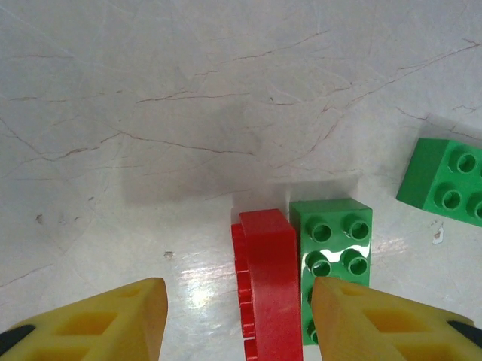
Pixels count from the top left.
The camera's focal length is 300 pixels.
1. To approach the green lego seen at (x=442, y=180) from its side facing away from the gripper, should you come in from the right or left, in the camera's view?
right
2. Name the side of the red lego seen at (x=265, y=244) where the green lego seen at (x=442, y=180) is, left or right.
right
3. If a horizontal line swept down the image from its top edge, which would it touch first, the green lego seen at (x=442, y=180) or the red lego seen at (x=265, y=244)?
the green lego
